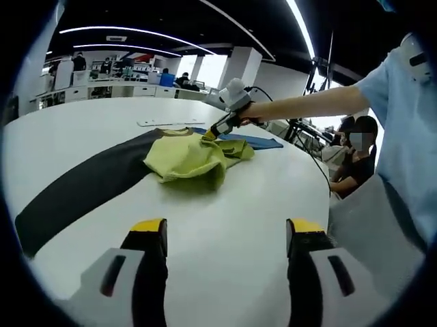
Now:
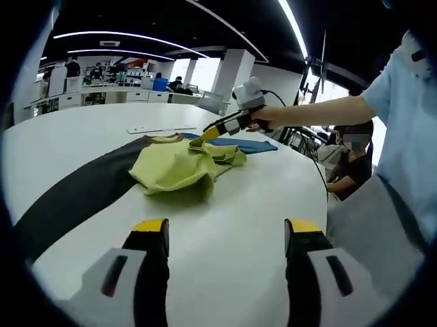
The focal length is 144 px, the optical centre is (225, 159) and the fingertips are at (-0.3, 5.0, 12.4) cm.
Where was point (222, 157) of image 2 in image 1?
[231, 150]
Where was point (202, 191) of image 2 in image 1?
[213, 181]
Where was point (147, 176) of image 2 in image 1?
[161, 164]
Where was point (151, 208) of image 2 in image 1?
[165, 195]
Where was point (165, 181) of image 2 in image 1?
[181, 168]
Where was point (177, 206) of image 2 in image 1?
[189, 193]
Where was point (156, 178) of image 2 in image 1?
[171, 166]
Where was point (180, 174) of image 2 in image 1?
[194, 163]
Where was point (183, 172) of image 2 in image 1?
[196, 161]
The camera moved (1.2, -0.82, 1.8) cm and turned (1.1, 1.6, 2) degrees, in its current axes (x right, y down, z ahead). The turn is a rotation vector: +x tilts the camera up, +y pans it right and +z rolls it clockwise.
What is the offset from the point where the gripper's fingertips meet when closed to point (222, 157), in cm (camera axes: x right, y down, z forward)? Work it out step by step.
Match in image 1: (231, 150)
Lens distortion: small
Corrected for the turn = (231, 150) rotated by (-1.1, -1.6, -2) degrees = (227, 153)
Parallax in x = 227 - 222 = 5 px, too small to triangulate
Depth ≈ 38.2 cm
Right of the camera ≈ -0.6 cm
Down from the camera ≈ -0.7 cm
Offset = (right, down, depth) - fingertips = (-0.6, -0.7, 38.2) - (-0.3, 5.0, 12.4) = (-0.3, -5.7, 25.8) cm
Between the fingers? no
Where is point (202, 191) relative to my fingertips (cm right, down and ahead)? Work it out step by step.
Match in image 1: (213, 181)
Lens distortion: small
Corrected for the turn = (213, 181) rotated by (-1.1, -1.6, -2) degrees = (210, 184)
Parallax in x = 210 - 202 = 8 px, too small to triangulate
Depth ≈ 24.7 cm
Right of the camera = (x - centre x) · depth / focal length = (202 - 225) · 24.7 / 144 = -3.9 cm
Down from the camera = (y - centre y) · depth / focal length = (191 - 159) · 24.7 / 144 = 5.5 cm
Offset = (right, down, depth) - fingertips = (-3.9, 5.5, 24.7) - (-0.3, 5.0, 12.4) = (-3.6, 0.5, 12.3) cm
Between the fingers? no
